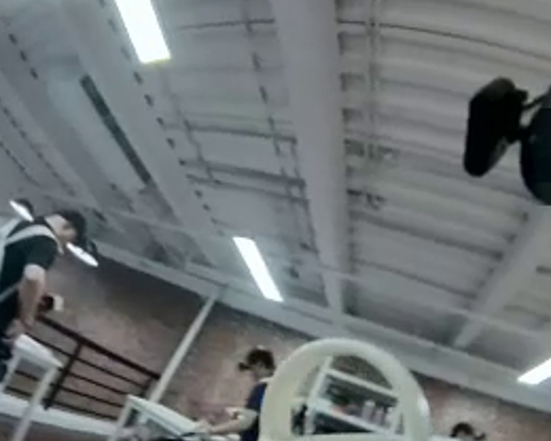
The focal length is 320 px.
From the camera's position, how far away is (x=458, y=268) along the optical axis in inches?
96.98

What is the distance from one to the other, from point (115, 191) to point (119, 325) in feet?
6.113

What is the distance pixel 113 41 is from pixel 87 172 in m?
2.115

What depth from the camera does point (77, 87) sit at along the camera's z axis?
2574mm

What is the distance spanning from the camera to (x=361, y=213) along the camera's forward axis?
2.585 m

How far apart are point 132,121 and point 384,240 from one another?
235.4cm

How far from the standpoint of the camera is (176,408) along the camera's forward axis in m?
3.505

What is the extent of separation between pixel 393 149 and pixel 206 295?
339.3 centimetres

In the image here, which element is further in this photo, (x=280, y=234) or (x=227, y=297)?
(x=227, y=297)

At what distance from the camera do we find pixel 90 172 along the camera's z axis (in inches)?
156.46

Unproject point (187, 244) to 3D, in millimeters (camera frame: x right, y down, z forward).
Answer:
(-1210, 311, 4433)

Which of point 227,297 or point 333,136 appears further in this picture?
point 227,297

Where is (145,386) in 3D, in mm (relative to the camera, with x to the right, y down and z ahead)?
(-1736, 2022, 3657)

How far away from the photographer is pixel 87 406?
2.978m

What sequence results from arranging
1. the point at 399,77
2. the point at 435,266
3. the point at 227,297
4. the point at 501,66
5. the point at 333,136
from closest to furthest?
the point at 501,66 → the point at 399,77 → the point at 333,136 → the point at 435,266 → the point at 227,297

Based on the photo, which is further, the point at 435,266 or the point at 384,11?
the point at 435,266

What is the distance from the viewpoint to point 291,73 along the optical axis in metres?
1.561

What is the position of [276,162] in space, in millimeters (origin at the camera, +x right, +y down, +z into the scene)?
(4, -466, 2614)

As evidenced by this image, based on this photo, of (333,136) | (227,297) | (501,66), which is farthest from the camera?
(227,297)

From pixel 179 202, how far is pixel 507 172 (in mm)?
2926

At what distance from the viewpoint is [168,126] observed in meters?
2.901

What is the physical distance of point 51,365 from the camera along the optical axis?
1843 millimetres

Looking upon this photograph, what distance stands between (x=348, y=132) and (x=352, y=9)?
76.1cm
